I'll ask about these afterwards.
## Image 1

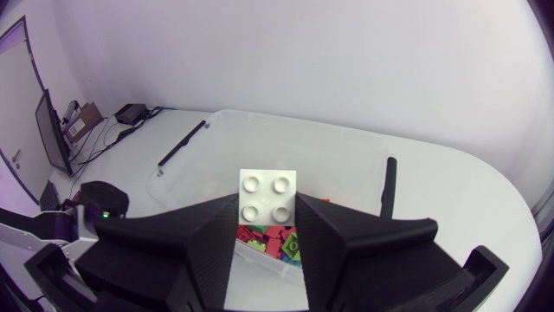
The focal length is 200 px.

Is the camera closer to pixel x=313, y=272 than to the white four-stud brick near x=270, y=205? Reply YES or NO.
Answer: YES
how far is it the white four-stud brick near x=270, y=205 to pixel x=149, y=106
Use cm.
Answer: 105.4 cm
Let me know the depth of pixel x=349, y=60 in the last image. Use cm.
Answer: 40.1 cm
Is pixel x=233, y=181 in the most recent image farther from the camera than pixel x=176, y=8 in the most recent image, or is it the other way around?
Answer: pixel x=176, y=8 in the most recent image
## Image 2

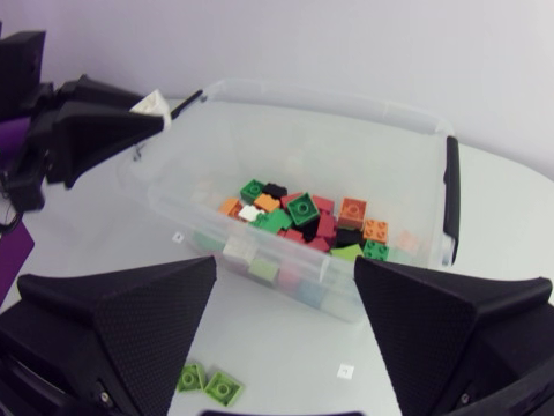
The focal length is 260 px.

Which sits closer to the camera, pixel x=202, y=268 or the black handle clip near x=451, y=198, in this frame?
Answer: pixel x=202, y=268
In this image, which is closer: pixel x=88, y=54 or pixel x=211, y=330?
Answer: pixel x=211, y=330
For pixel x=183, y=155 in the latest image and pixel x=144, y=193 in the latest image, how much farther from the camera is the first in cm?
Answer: 8.9 cm
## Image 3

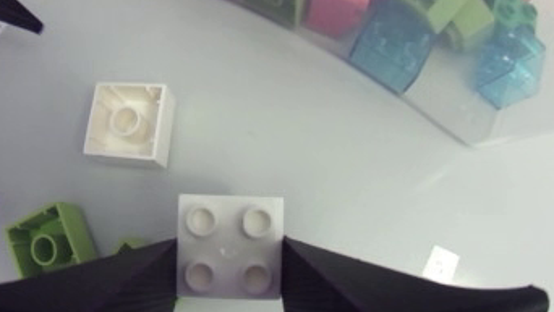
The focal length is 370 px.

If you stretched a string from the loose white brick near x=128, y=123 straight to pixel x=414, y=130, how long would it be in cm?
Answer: 12.6 cm
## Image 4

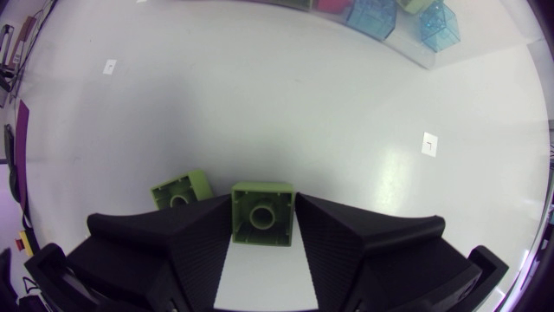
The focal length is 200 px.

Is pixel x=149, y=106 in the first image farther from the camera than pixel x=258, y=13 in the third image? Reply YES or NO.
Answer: YES
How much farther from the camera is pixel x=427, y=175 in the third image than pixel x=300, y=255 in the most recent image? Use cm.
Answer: 4.5 cm
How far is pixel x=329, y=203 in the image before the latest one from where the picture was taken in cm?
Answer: 15.6 cm
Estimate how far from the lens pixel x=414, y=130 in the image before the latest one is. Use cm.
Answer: 16.5 cm
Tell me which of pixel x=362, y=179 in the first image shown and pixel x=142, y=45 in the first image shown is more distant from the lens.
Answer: pixel x=142, y=45 in the first image shown
